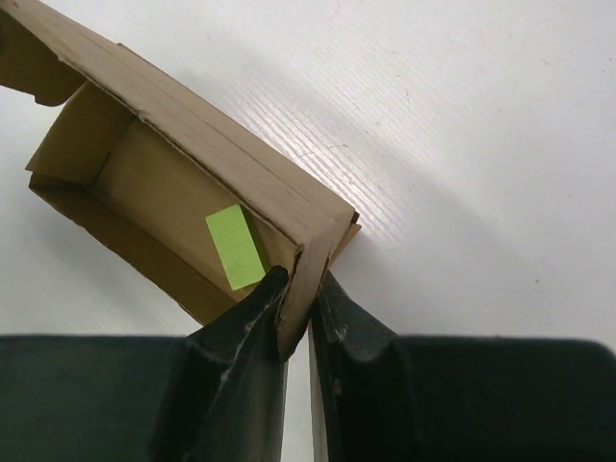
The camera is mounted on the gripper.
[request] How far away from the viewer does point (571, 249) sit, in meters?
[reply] 0.234 meters
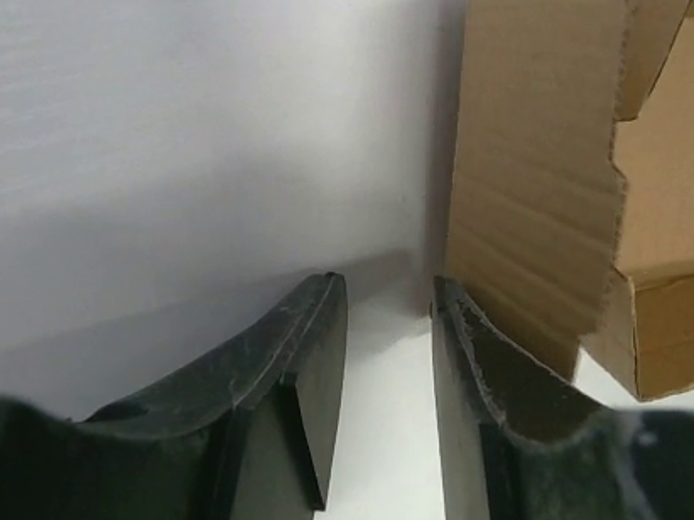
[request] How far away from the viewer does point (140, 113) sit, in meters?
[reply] 0.118 meters
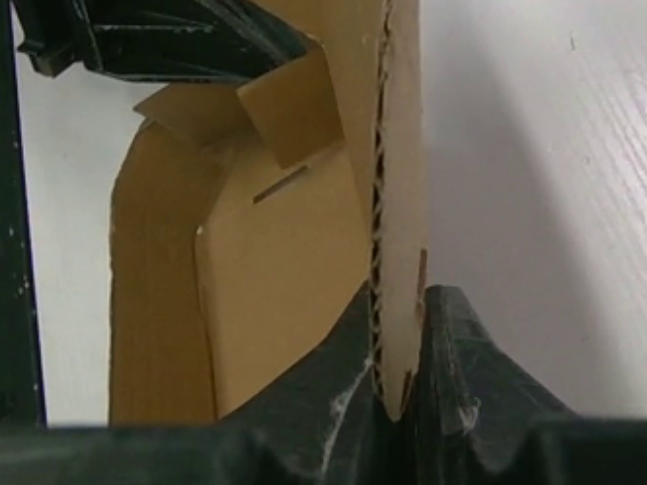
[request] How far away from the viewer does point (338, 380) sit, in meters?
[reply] 0.094 meters
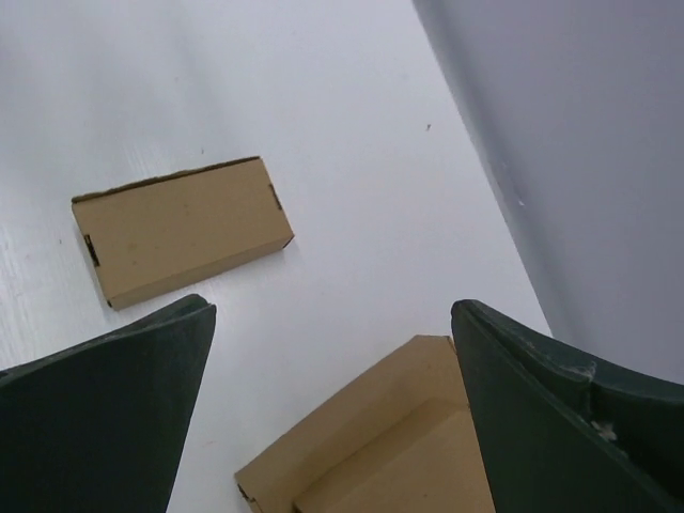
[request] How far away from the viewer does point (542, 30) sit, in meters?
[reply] 0.545 meters
